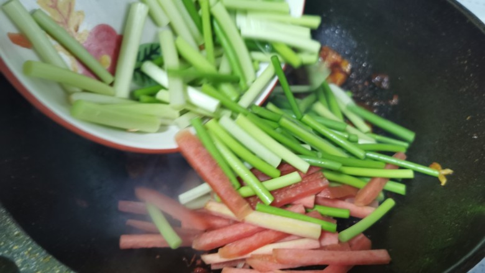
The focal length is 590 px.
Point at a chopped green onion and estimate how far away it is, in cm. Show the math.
Position in the image: (129, 48)
Edges: (119, 96), (139, 3)
Span in the image = √((139 − 119)² + (96 − 3)²) = 95 px
True span ≈ 5.2 cm
Depth = focal length × true span ÷ span in the image = 590 × 5.2 ÷ 95 = 32.3 cm
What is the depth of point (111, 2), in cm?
32.6
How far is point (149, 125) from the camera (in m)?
0.322
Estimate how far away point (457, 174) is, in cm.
33.2
